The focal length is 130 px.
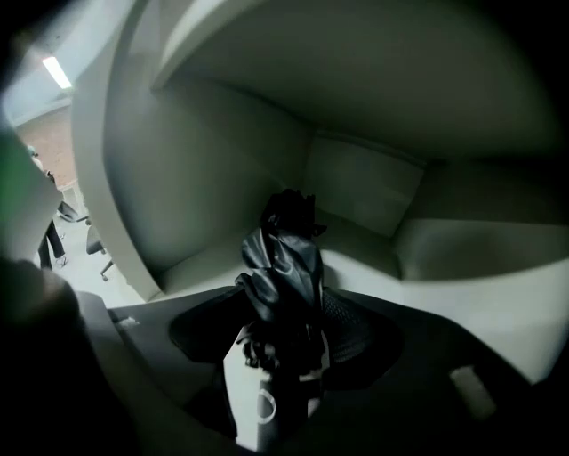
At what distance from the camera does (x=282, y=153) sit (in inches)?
9.28

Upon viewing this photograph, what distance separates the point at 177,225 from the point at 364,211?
0.379 metres

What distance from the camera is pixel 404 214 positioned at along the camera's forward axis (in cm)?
26.5

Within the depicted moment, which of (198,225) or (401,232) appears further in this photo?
(401,232)

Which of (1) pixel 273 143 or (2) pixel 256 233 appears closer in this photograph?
(2) pixel 256 233

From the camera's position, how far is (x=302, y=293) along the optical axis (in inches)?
3.42

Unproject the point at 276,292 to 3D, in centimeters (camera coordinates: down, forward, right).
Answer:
(4.6, 8.5, -0.5)

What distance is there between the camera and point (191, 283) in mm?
128

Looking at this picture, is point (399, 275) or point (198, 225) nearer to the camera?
point (198, 225)

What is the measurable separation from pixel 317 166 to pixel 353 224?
0.179 meters

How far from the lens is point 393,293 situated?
0.162 meters

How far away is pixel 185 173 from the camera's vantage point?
0.381 feet

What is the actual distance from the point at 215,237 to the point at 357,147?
350 millimetres

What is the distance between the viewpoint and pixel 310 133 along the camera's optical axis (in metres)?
0.284

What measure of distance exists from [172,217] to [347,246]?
0.923 feet

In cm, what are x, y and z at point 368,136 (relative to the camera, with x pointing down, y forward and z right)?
(-17.4, 21.2, 16.6)

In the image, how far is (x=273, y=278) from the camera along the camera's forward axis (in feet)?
0.299

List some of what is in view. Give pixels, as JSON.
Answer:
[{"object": "folded black umbrella", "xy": [285, 259]}]
